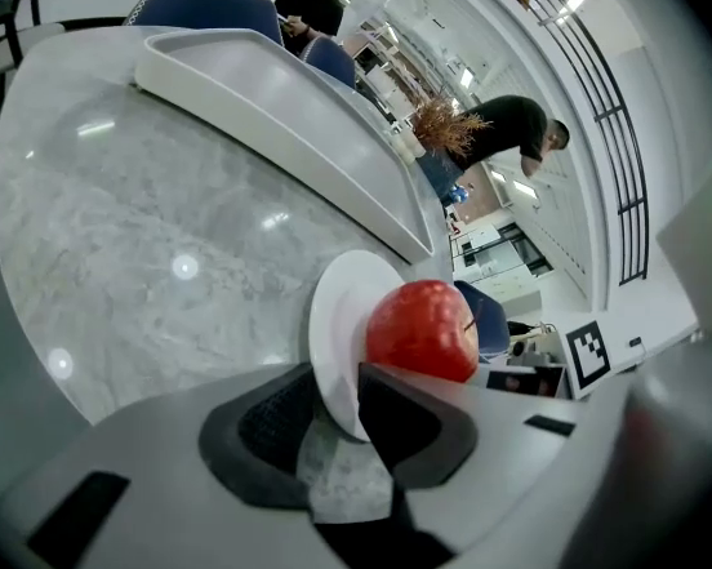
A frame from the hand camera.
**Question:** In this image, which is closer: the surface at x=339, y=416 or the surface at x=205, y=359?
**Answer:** The surface at x=205, y=359.

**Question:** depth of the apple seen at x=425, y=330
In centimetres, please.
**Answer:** 11.2 cm.

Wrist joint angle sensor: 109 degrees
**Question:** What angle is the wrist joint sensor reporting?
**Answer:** The wrist joint sensor reports 109 degrees.

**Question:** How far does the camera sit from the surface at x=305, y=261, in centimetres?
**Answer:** 13.3 cm.

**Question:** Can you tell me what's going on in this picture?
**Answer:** A gripper reaches over a marbled grey table toward a white plate and a red fruit, with a long pale tray nearby and people in a bright room behind.

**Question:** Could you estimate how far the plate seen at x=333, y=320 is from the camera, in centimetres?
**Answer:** 12.2 cm.

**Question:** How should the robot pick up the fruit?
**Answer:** Gently, to avoid bruising it.

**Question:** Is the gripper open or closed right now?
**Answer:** It's open.

